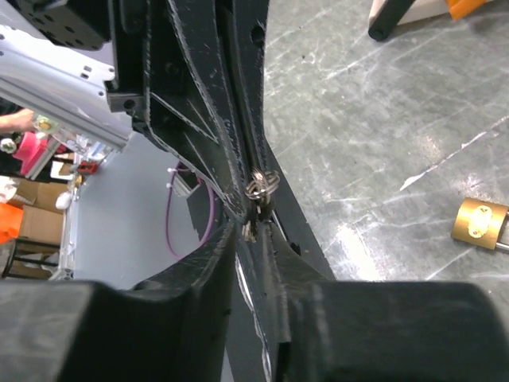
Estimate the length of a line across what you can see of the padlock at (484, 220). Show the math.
Real span ~ 3.6 cm
Edge pixels: (479, 245), (488, 202)
Span in pixels = sqrt((488 - 479)**2 + (245 - 202)**2) = 44 px
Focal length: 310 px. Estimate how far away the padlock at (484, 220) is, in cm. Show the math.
Distance from the camera = focal length * real span / span in pixels = 310 * 3.6 / 44 = 25.4 cm
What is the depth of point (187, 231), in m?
0.490
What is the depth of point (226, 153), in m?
0.135
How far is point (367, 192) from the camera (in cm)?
33.0
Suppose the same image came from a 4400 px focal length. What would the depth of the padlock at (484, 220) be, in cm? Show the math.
Distance from the camera = focal length * real span / span in pixels = 4400 * 3.6 / 44 = 360.0 cm
